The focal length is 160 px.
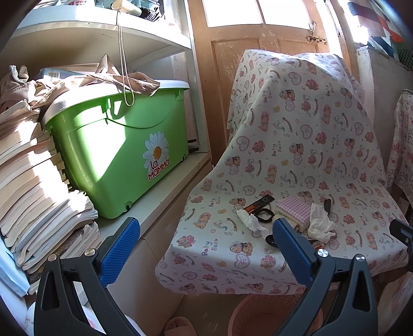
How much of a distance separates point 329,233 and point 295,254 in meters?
0.20

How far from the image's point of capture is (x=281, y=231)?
0.288 ft

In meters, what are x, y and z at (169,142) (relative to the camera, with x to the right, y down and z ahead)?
(-0.105, -0.089, 0.450)

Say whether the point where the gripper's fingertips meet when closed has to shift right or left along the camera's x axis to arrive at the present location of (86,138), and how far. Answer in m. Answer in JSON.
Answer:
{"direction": "left", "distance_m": 0.200}

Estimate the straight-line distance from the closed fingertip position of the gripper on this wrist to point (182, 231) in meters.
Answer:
0.18

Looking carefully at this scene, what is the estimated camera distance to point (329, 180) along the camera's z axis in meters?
0.33

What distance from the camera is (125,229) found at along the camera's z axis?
0.09 metres

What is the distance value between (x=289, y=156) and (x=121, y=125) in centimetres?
38.1

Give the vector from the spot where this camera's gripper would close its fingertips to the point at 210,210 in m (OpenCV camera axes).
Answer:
(0.011, 0.047, 0.205)

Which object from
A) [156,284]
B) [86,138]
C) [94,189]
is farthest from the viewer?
[156,284]

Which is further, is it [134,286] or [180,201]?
[180,201]

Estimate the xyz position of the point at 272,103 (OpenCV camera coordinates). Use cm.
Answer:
(15.6, -16.1, 32.0)

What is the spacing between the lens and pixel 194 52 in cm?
44.9

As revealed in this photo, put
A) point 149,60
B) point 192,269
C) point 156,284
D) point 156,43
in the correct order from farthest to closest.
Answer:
point 149,60 > point 156,43 > point 156,284 > point 192,269

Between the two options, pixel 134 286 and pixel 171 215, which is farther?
pixel 171 215

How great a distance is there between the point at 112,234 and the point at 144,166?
17.4 centimetres

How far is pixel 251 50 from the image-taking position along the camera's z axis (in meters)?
0.41

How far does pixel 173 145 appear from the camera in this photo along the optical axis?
47.4cm

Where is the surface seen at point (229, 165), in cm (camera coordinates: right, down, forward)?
(5.7, -1.7, 37.2)

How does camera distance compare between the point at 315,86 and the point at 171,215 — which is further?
the point at 171,215

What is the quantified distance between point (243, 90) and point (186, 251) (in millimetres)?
489

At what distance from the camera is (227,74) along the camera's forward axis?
0.62 meters

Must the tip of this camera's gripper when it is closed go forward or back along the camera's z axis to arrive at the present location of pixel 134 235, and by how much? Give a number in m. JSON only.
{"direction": "back", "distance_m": 0.035}

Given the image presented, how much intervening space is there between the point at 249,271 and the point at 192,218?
0.16 meters

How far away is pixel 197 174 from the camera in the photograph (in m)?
0.54

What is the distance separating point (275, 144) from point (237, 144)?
9.8cm

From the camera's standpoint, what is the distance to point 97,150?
0.23 meters
